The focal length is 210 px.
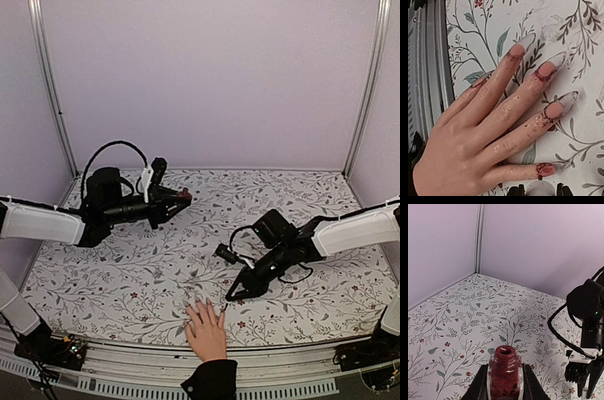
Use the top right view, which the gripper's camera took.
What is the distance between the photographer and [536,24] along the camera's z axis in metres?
0.17

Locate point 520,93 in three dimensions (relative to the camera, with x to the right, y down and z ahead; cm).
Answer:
(1.0, -0.3, 14.4)

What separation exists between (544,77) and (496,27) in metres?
0.09

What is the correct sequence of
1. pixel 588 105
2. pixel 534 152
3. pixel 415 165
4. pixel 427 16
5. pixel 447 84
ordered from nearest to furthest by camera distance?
pixel 588 105, pixel 534 152, pixel 415 165, pixel 447 84, pixel 427 16

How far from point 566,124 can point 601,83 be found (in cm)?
3.7

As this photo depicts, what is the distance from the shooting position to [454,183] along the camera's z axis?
170 mm

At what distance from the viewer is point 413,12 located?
0.38 metres

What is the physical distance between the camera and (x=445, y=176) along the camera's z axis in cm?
17.4

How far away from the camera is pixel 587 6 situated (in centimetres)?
13.5

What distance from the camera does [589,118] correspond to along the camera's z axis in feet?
0.42

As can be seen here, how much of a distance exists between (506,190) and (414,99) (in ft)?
0.69

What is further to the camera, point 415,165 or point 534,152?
point 415,165

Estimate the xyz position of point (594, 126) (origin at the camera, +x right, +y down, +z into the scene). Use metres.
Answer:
(0.055, 0.018, 0.124)

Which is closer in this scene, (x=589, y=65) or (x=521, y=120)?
(x=589, y=65)

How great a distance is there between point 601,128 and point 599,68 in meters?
0.04

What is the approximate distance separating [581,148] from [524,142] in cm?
4.0

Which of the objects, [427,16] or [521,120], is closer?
[521,120]

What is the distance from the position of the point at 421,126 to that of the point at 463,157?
0.14 meters

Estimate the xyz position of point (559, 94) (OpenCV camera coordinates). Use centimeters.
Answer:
(3.7, -0.2, 14.4)

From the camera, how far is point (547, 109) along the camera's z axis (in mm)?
133

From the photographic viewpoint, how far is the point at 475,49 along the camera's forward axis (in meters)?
0.21

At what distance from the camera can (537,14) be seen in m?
0.17

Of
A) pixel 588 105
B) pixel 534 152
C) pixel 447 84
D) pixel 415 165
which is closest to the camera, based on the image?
pixel 588 105
